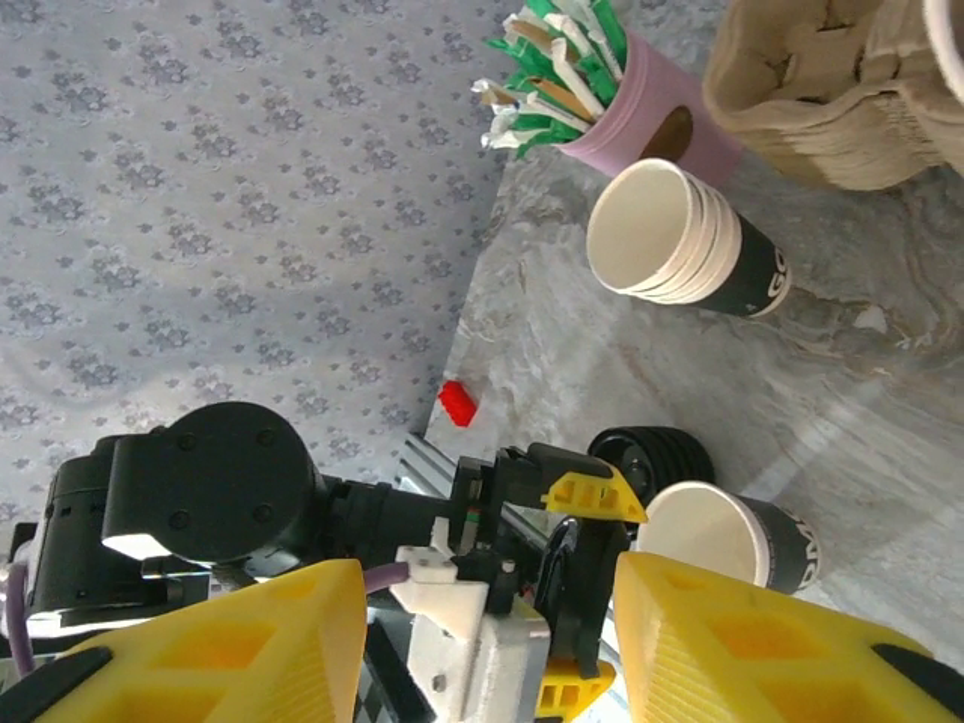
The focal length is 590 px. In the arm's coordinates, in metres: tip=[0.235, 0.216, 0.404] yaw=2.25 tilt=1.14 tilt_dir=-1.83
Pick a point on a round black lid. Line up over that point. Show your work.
Round black lid: at (577, 580)
Spot straight below the gripper: right of the picture
Error right in the picture ~ -0.122 m
Error up in the picture ~ 0.005 m
Picture right, in the arm's axes = (cos(yaw), sin(yaw)) = (cos(2.25), sin(2.25)) = (-0.628, 0.778)
Picture up, in the arm's axes = (-sin(yaw), cos(yaw)) = (-0.778, -0.628)
Move = error right * picture right + error up * picture up = -0.122 * (-0.628, 0.778) + 0.005 * (-0.778, -0.628) = (0.073, -0.098) m
Goal = tip + move = (0.235, 0.216) + (0.073, -0.098) = (0.308, 0.118) m
Length of the move = sqrt(0.073**2 + (-0.098)**2) = 0.122 m
Lined up before the move (within 0.02 m)? 0.122 >= 0.02, so no
